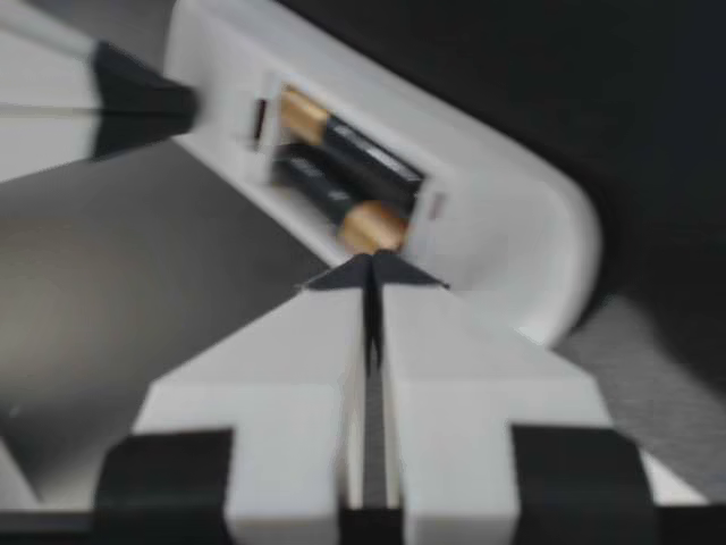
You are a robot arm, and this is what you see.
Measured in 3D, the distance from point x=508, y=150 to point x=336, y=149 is 0.043 meters.
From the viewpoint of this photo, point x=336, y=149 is 0.176 meters away.
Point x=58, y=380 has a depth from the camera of 0.405 meters.
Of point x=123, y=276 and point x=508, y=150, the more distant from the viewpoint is point x=123, y=276.
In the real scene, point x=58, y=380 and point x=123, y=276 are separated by 0.120 meters, point to point.
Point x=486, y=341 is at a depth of 0.079 meters.
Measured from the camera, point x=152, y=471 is 0.059 meters away.
